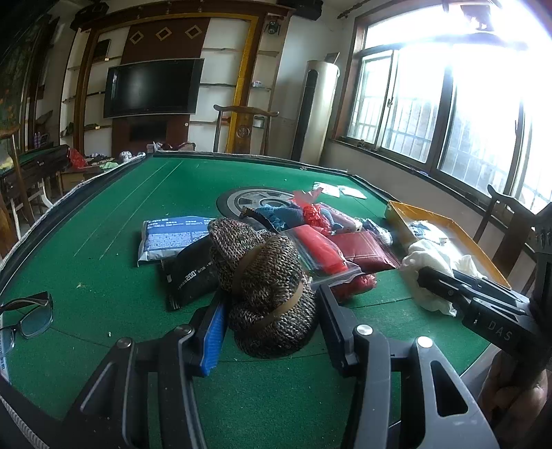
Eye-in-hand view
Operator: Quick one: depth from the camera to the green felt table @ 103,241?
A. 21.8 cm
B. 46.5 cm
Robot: A
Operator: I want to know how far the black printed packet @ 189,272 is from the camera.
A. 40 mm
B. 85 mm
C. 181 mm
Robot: C
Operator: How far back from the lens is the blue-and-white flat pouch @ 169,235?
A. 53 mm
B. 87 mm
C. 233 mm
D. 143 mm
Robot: C
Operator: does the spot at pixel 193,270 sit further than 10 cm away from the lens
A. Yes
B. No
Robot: A
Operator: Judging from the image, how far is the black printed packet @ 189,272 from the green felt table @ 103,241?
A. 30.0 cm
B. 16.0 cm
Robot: B
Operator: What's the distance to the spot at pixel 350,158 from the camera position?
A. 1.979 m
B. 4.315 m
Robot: A
